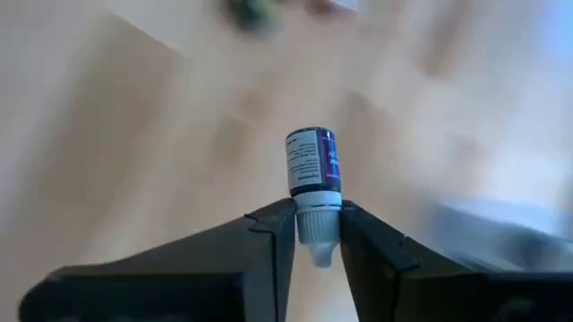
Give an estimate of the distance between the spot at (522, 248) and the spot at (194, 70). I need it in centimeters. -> The direct distance between the spot at (522, 248) and the spot at (194, 70) works out to 42.3 cm.
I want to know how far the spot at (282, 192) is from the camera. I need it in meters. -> From the viewpoint of this photo, the spot at (282, 192) is 0.194 m away.
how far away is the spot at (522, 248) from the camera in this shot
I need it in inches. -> The range from the camera to the spot at (522, 248) is 14.0 in.
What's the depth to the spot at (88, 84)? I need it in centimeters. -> The distance from the camera to the spot at (88, 84) is 13.8 cm.
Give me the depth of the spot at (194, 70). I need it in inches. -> The spot at (194, 70) sits 6.3 in from the camera.
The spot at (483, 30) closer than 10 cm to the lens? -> No.
